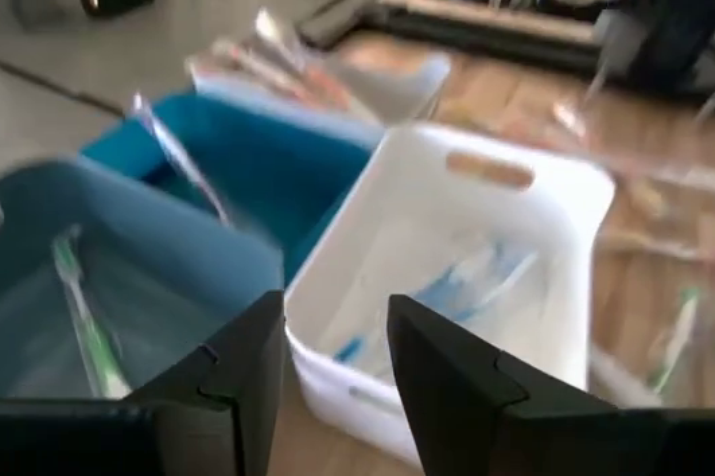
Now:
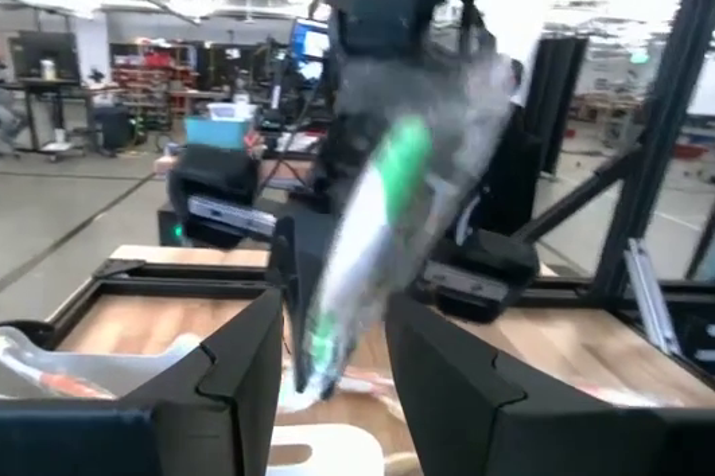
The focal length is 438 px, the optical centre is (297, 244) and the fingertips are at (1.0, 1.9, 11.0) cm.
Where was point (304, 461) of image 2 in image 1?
[526, 189]
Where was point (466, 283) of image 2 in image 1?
out of view
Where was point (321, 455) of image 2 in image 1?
[543, 186]
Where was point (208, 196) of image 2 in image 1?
out of view
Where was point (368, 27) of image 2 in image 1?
out of view
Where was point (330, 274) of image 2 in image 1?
out of view
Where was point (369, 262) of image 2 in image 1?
out of view
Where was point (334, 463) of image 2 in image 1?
[556, 196]
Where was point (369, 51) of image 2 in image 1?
out of view
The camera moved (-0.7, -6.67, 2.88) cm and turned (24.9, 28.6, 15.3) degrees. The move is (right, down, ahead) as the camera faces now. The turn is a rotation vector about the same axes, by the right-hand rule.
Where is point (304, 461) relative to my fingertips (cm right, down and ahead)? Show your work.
Same point in image 1: (526, 189)
Lens distortion: small
Corrected for the turn = (526, 189) rotated by (-24.9, -28.6, -15.3) degrees = (296, 355)
Parallax in y = 355 - 461 = -106 px
Pixels from centre = 355 - 244 = 111 px
Depth = (focal length · move down - pixels from centre · move ahead) / parallax = (438 · (-6.67) - 111 · 2.88) / (-106) = (-2921.46 - 319.68) / (-106) = -3241.14 / (-106) = 30.6 cm
Right of the camera ≈ 0.5 cm
Down from the camera ≈ 15.4 cm
Offset = (right, down, depth) - fingertips = (0.5, 15.4, 30.6) - (1.0, 1.9, 11.0) = (-0.5, 13.5, 19.6) cm
Between the fingers? no
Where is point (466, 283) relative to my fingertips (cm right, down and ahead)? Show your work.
Same point in image 1: out of view, so can't triangulate
Estimated depth ≈ 22.0 cm
Right of the camera = (x - centre x) · depth / focal length = (466 - 297) · 22.0 / 438 = 8.5 cm
Down from the camera = (y - centre y) · depth / focal length = (283 - 244) · 22.0 / 438 = 2.0 cm
Offset = (right, down, depth) - fingertips = (8.5, 2.0, 22.0) - (1.0, 1.9, 11.0) = (7.5, 0.1, 11.0) cm
Between the fingers? no
